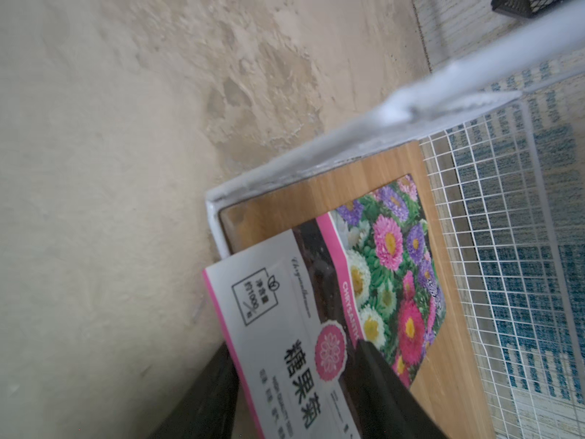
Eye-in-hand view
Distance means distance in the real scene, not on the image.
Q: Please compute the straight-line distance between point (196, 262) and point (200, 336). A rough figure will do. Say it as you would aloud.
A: One inch
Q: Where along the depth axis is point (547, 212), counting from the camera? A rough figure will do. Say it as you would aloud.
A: Eleven inches
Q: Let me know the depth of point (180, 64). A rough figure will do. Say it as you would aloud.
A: Four inches
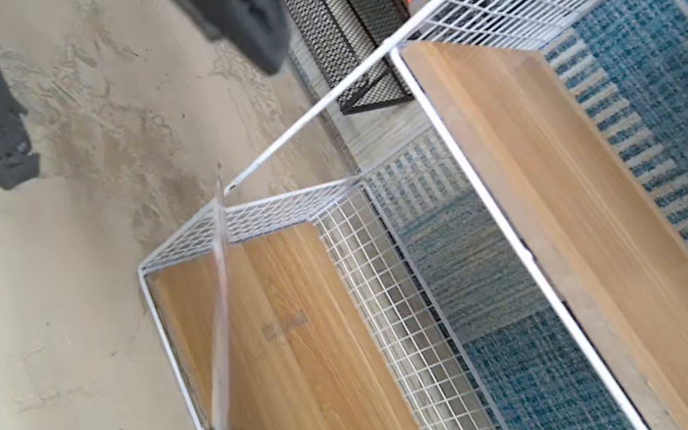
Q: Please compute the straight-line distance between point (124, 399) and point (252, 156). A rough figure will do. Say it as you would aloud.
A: Ten inches
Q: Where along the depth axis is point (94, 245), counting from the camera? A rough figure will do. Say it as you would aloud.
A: Fourteen inches
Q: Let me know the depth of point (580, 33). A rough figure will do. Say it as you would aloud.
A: Twenty-two inches
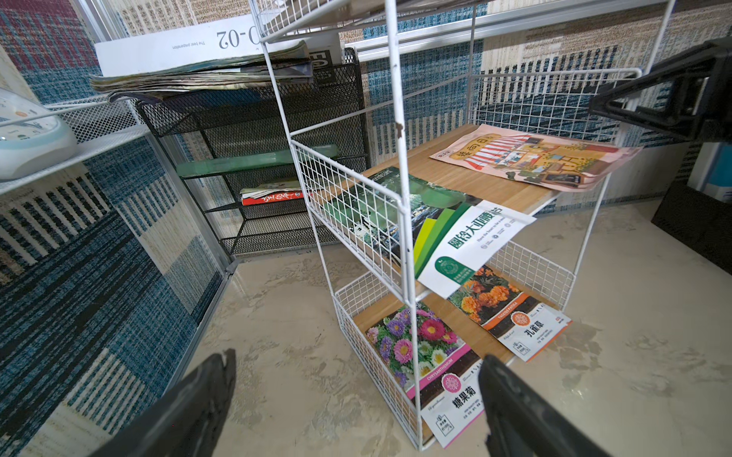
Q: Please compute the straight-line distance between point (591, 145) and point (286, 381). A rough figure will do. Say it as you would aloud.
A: Twenty inches
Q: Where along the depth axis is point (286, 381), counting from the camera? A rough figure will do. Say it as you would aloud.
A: Sixteen inches
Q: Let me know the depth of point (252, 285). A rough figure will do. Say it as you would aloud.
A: Twenty-four inches
